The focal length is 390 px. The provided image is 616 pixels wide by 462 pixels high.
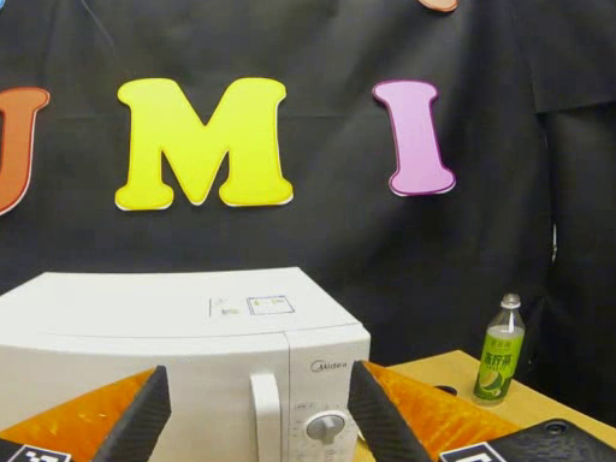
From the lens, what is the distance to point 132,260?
0.643 metres

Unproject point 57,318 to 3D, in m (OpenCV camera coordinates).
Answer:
(-0.240, 0.102, 0.309)

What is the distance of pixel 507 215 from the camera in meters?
0.890

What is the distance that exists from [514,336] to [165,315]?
0.465 m

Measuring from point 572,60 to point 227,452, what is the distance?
1155 millimetres

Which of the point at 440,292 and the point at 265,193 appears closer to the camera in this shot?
the point at 265,193

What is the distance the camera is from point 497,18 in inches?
34.67

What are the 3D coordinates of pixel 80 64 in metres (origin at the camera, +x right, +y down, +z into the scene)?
(-0.441, -0.369, 0.590)

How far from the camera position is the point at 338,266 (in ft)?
2.500

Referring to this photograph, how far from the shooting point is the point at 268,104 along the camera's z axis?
28.43 inches

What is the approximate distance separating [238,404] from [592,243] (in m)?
0.938

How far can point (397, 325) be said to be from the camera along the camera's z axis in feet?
2.689

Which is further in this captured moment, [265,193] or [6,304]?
[265,193]

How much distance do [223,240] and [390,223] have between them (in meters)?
0.343

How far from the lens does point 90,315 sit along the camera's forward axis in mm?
328

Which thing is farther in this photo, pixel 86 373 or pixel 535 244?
pixel 535 244

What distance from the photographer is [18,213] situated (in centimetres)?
55.9
